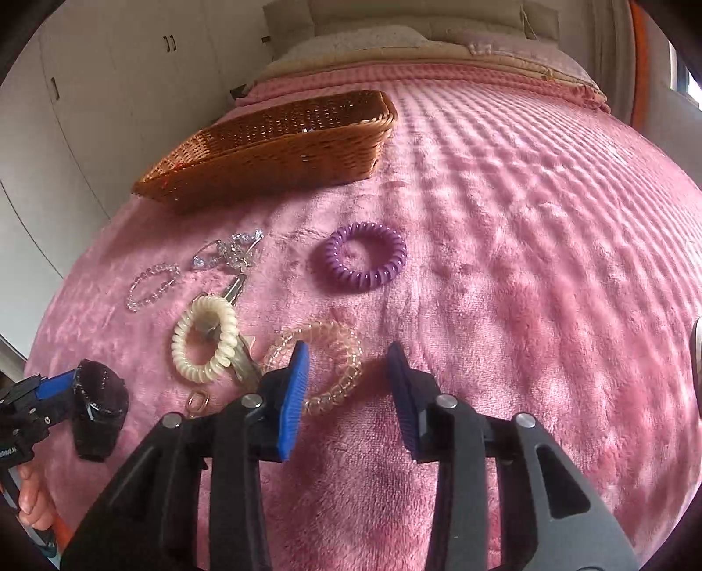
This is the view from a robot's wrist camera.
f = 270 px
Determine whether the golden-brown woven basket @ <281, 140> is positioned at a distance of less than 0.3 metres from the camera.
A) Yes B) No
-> A
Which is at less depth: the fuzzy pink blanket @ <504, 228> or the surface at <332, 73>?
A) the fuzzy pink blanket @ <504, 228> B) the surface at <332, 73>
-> A
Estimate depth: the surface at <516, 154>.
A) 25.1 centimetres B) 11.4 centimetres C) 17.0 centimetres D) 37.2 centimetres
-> A
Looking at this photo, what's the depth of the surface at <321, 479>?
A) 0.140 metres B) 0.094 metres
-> B
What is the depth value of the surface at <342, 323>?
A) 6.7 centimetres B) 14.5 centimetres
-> B
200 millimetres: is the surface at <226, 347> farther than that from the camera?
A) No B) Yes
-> A
